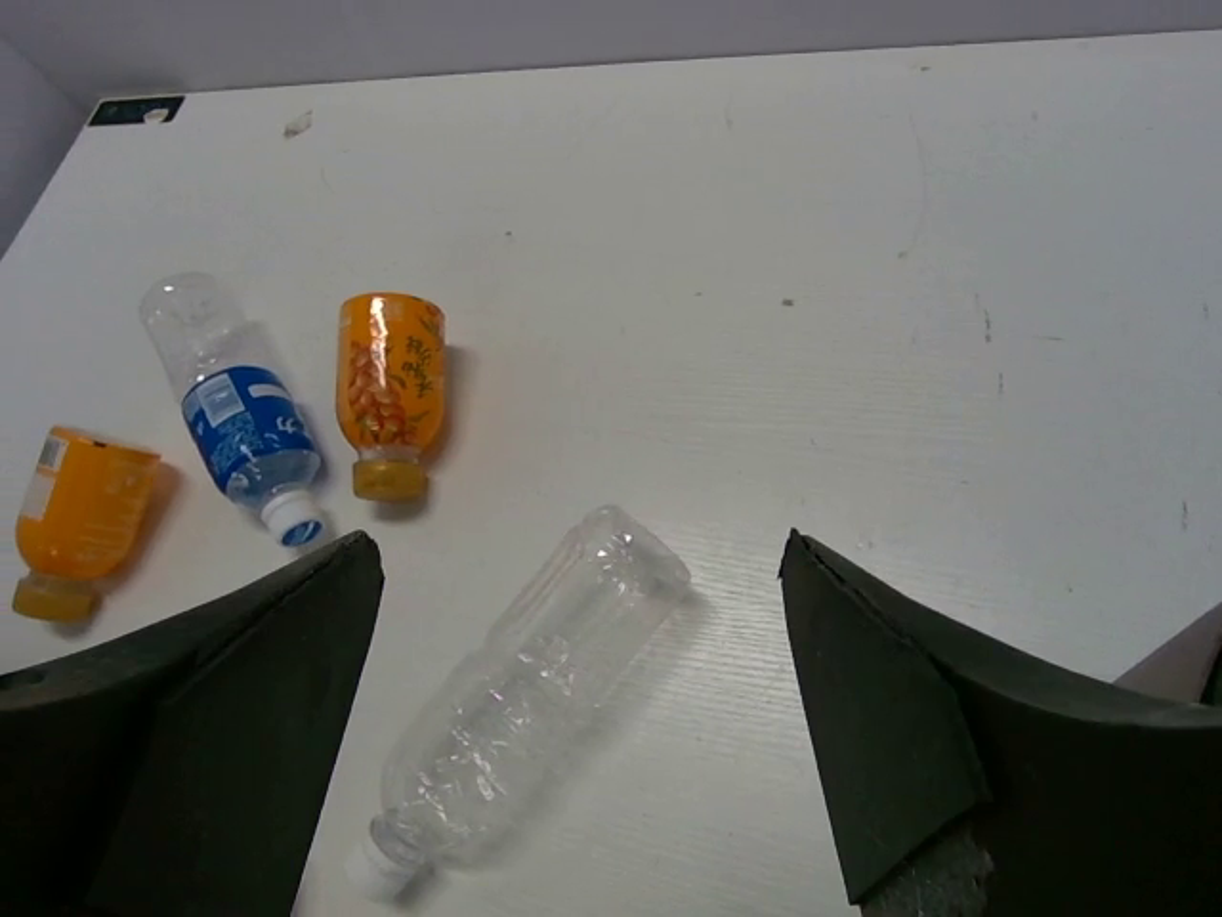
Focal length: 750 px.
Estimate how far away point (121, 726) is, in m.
0.072
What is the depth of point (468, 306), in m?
0.514
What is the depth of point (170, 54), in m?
0.676
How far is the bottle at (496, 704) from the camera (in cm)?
41.4
